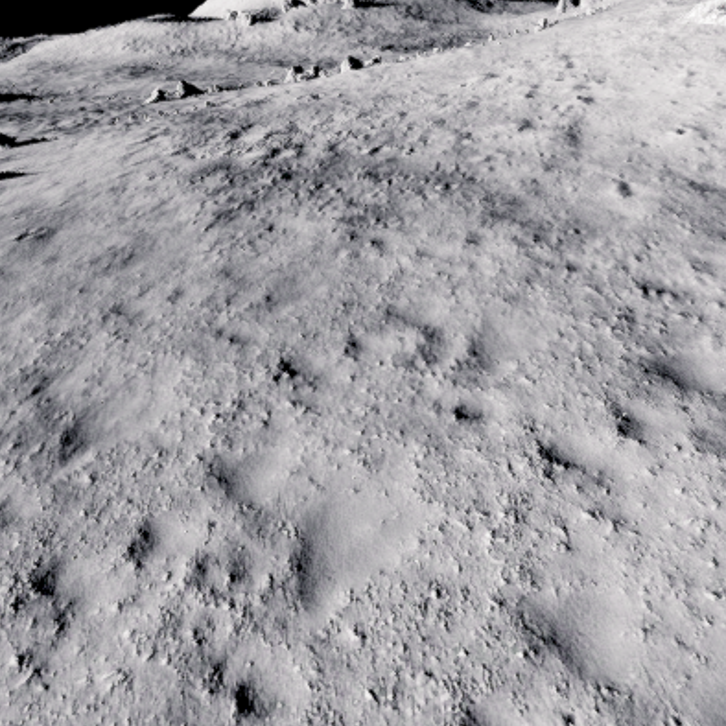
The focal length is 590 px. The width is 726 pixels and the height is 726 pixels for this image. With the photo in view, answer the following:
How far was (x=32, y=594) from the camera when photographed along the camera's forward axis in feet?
20.3

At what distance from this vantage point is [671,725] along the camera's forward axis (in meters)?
4.38

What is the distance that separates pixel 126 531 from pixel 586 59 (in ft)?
82.2

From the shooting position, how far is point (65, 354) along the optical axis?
9.92m

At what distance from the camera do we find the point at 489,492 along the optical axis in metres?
6.48

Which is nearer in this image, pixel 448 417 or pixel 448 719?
pixel 448 719

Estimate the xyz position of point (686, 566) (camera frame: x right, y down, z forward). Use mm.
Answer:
(3104, 1957, 5410)

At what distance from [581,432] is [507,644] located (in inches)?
114

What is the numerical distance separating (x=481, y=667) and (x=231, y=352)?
6137 millimetres

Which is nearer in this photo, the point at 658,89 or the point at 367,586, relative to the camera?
the point at 367,586

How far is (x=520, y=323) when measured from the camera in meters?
9.09

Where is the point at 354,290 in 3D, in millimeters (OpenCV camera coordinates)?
(-127, -1284, 10790)

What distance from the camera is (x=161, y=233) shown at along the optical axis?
14237 millimetres

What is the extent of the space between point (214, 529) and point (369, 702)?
265cm

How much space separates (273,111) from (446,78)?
8.44m

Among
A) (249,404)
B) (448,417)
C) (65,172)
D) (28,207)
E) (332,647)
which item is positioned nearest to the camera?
(332,647)

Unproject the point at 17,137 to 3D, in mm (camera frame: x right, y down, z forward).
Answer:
(-20040, -13008, 36162)

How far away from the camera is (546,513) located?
6144mm

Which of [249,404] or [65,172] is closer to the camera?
[249,404]

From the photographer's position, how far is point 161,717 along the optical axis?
5.00 m

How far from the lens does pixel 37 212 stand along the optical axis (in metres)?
16.9

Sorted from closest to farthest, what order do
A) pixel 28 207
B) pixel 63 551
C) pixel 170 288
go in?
pixel 63 551, pixel 170 288, pixel 28 207

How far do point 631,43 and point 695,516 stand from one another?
24594mm
